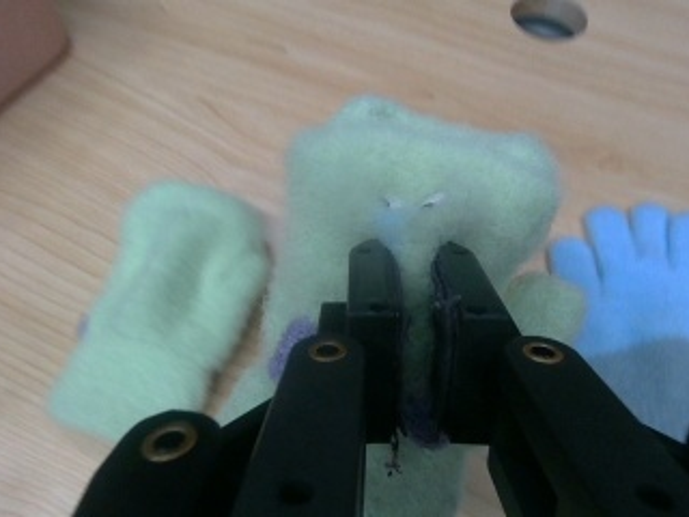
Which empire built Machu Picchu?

Machu Picchu was built by the Inca Empire.

From the viewpoint of this shot, is the green mitten at (x=423, y=194) under 5 centimetres away? (yes/no)

no

how far the surface at (x=330, y=444) from the green mitten at (x=423, y=194)
Round it. Use a full sentence.

The surface at (x=330, y=444) and the green mitten at (x=423, y=194) sit about 5 centimetres from each other.

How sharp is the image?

The image is somewhat soft and blurry, with slightly grainy detail.

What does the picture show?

A black gripper reaches over fuzzy light green mittens on a light wood-grain surface, with a blue glove to the right.

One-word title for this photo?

Handwear

